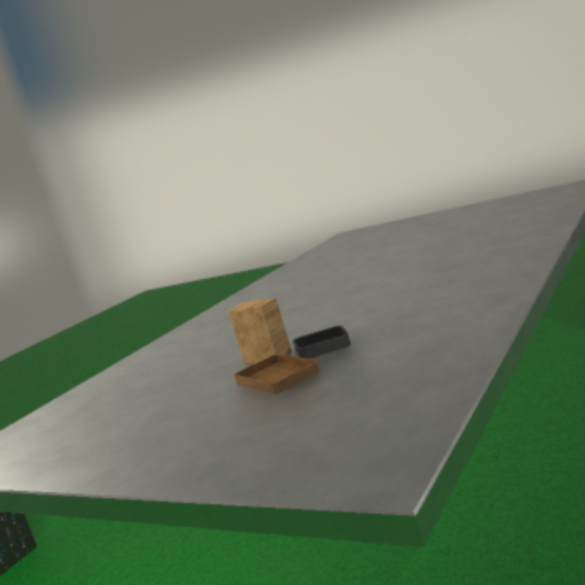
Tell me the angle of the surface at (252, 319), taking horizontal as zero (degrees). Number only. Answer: 90
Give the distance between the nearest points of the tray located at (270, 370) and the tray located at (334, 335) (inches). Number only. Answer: 0.7
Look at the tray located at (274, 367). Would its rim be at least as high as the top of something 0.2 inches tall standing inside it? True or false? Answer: true
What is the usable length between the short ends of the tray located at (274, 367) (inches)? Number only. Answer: 3.9
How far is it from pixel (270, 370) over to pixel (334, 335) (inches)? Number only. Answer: 4.8
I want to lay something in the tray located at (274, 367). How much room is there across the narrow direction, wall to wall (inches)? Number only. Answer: 2.8
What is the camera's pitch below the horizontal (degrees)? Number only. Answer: 11
